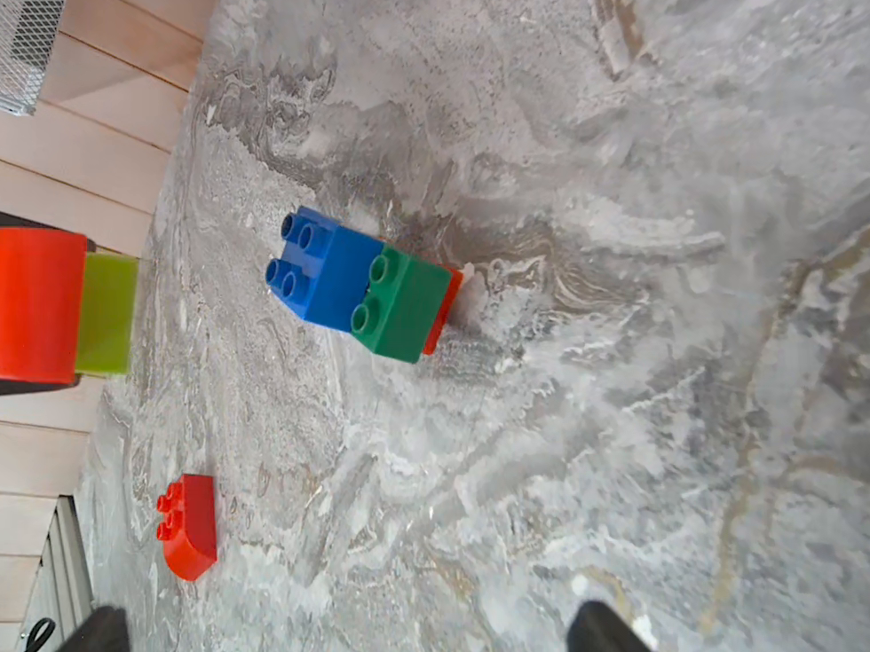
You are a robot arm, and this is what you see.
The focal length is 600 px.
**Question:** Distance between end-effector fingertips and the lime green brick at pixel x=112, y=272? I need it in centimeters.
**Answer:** Roughly 11.0 cm.

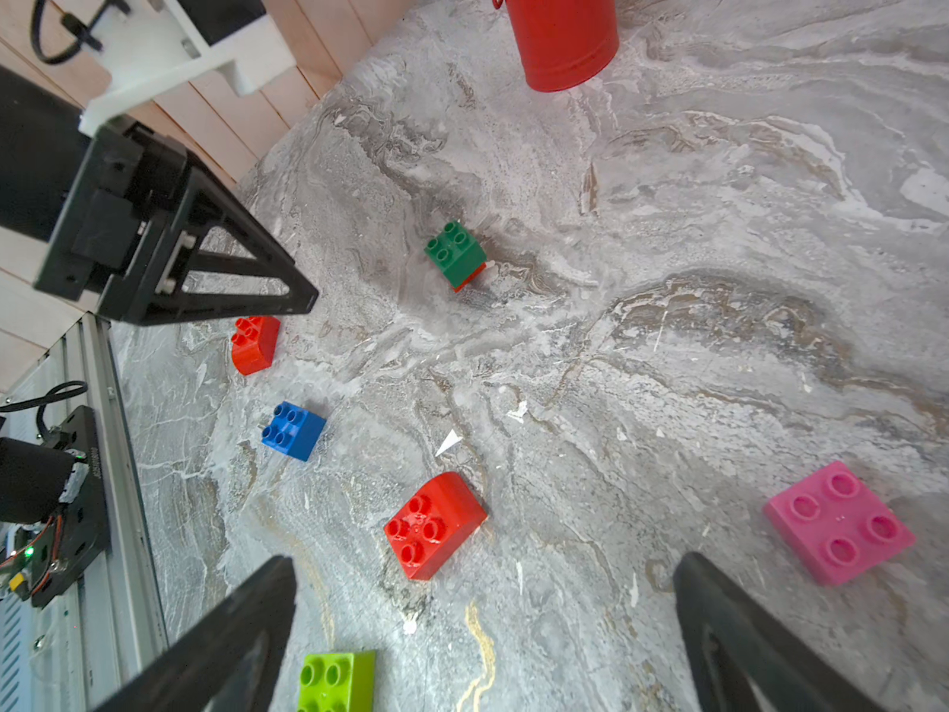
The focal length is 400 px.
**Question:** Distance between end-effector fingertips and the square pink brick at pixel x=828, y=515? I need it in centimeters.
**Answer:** Roughly 14.7 cm.

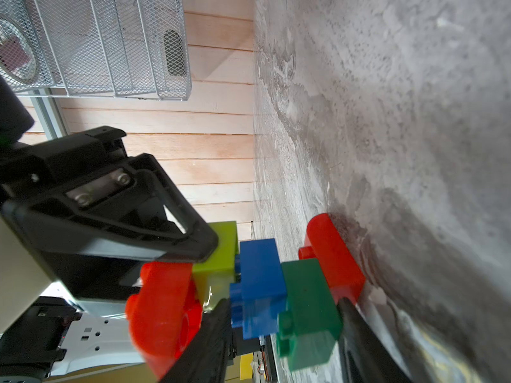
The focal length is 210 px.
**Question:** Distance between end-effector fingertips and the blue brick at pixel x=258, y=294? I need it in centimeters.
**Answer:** Roughly 1.7 cm.

